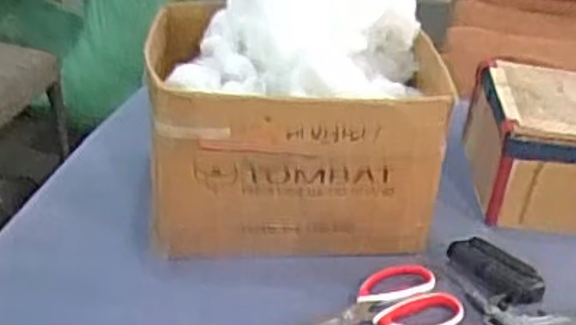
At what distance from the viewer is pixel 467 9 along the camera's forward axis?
8.317ft

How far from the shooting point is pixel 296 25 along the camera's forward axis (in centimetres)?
99.0

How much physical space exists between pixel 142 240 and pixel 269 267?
0.470 feet

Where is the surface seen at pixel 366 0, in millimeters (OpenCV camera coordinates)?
(90, -185, 970)

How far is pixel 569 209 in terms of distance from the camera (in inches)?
38.21

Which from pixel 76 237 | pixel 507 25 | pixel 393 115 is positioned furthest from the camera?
pixel 507 25

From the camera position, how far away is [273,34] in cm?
99.4

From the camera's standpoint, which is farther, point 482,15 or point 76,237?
point 482,15

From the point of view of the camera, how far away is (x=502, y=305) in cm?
84.7

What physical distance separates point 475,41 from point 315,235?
151.9 cm

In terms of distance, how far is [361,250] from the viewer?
0.917m

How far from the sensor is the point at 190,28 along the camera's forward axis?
1021 millimetres

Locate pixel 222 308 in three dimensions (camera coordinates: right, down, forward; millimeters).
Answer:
(-65, 146, 830)

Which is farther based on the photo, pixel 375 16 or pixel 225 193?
pixel 375 16

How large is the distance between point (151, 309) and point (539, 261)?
0.429 meters

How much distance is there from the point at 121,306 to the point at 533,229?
491mm

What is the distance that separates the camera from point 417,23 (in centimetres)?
92.2

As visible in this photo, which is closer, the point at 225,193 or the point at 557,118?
the point at 225,193

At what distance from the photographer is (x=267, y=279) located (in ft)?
2.876

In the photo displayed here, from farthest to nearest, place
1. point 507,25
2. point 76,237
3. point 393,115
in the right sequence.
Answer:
point 507,25 > point 76,237 > point 393,115

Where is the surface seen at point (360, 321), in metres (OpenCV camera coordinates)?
(0.072, 0.157, 0.816)

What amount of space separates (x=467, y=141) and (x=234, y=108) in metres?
0.401

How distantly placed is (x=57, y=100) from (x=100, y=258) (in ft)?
5.069
